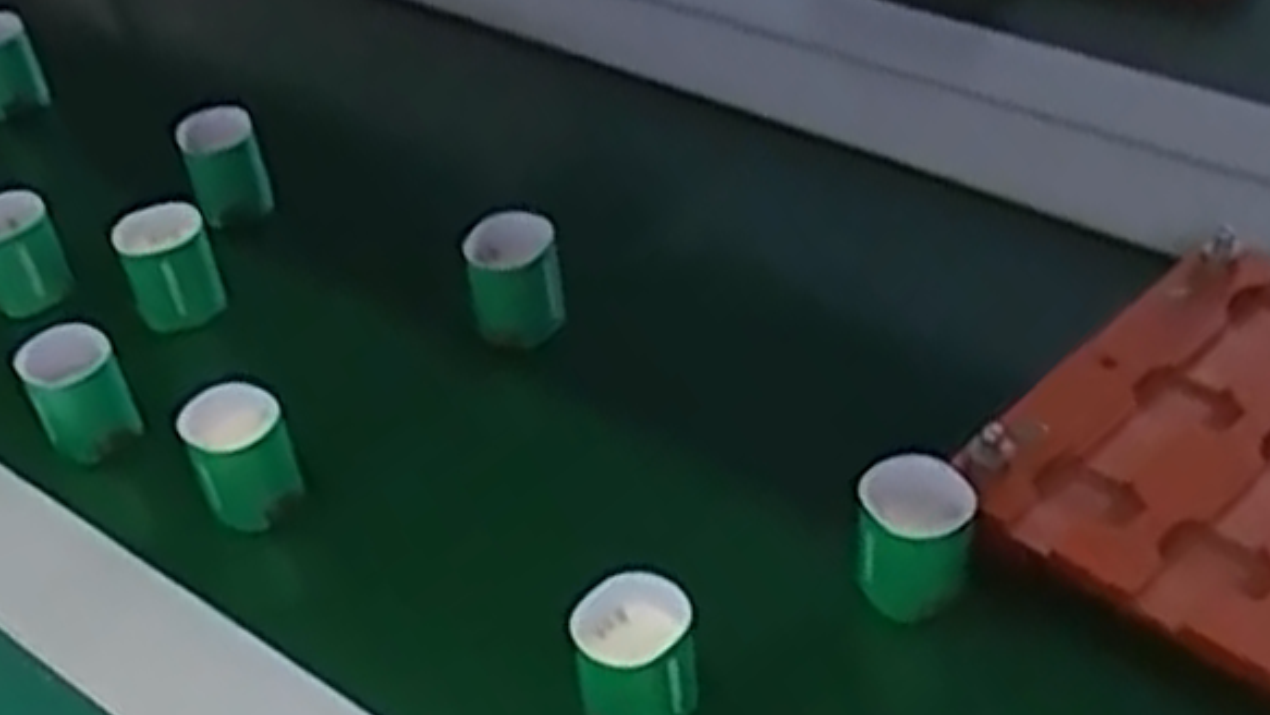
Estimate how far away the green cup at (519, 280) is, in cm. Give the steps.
Endpoints: (512, 209), (512, 348)
Physical size: about 4.6 cm
Size in pixels = 348 - 209 = 139 px
Focal length: about 1590 px
Depth = focal length * physical size / size in pixels = 1590 * 4.6 / 139 = 52.6 cm
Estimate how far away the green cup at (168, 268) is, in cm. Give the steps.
Endpoints: (150, 205), (189, 330)
Physical size: about 4.6 cm
Size in pixels = sqrt((189 - 150)^2 + (330 - 205)^2) = 131 px
Depth = focal length * physical size / size in pixels = 1590 * 4.6 / 131 = 55.8 cm
